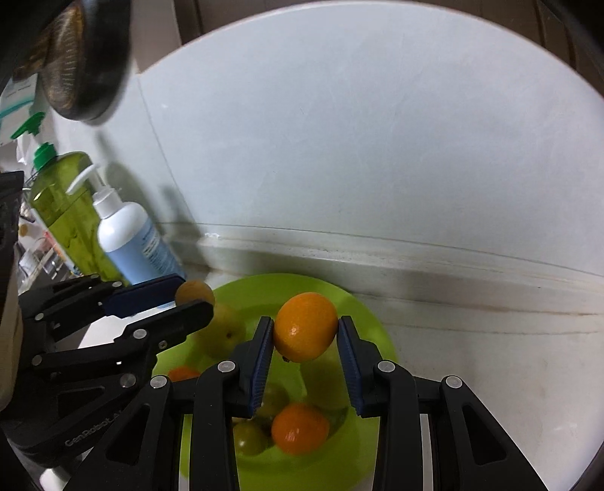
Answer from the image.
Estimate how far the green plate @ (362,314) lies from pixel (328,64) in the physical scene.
19.1 centimeters.
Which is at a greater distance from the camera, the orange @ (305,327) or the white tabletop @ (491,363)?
The white tabletop.
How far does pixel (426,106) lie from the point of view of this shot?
10.5 centimeters.
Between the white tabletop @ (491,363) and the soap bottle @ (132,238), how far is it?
35.4 centimeters.
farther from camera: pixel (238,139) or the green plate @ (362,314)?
The green plate @ (362,314).
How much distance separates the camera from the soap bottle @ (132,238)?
17.0 centimeters.
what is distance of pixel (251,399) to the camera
6.7 centimeters.
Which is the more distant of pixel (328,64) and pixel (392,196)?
Pixel (392,196).
